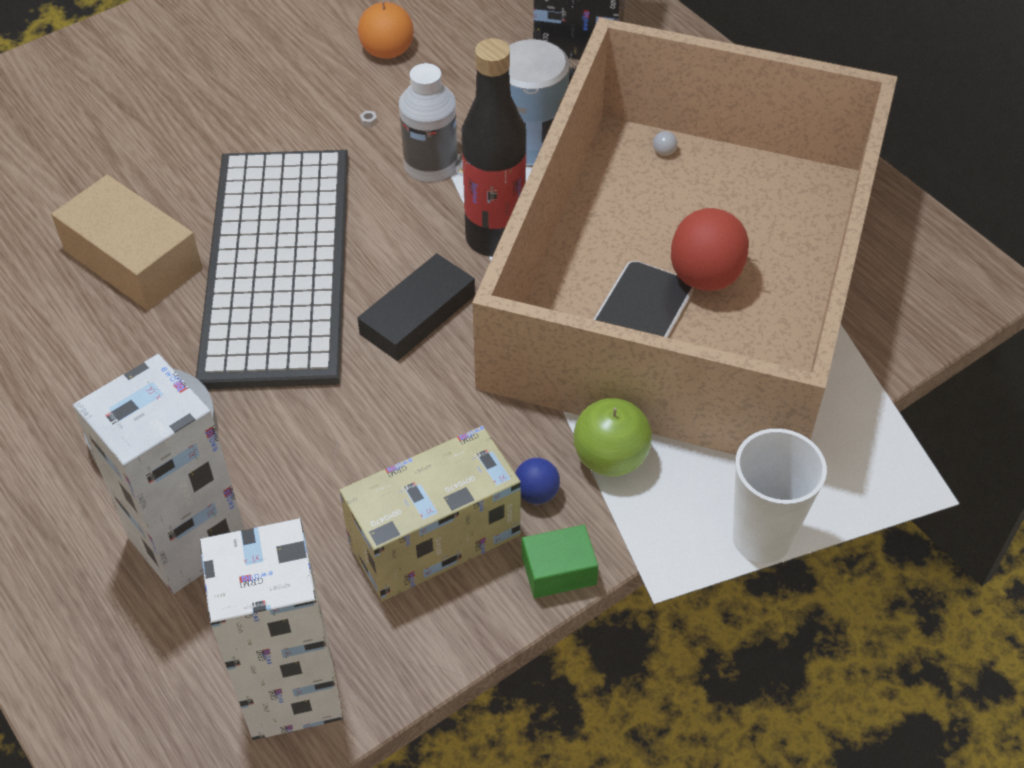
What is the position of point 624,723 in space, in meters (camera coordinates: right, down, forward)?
(0.149, 0.450, 1.858)

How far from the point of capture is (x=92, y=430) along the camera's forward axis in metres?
1.028

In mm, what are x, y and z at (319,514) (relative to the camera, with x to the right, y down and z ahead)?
(-165, 112, 1200)

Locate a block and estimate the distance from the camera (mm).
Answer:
(559,561), 1134 mm

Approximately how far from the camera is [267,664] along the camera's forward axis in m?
0.987

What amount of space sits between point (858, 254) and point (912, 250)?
0.054 meters

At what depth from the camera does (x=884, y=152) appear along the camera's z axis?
1.711 m

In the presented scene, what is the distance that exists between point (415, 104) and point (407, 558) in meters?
0.487

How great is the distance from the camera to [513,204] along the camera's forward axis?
1.332 metres

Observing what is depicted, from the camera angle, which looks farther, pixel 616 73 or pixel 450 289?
pixel 616 73

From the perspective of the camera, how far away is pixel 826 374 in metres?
1.138

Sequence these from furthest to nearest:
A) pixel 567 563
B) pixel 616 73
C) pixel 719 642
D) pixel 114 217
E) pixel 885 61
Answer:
pixel 719 642 → pixel 885 61 → pixel 616 73 → pixel 114 217 → pixel 567 563

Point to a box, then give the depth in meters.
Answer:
(127, 241), 1.323 meters

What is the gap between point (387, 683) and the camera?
1104 mm

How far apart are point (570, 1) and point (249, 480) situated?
0.639 m

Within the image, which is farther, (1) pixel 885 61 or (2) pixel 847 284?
(1) pixel 885 61

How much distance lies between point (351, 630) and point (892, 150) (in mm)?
948

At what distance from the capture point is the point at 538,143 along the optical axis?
1.431 meters

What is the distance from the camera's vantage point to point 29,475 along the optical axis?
1224 mm
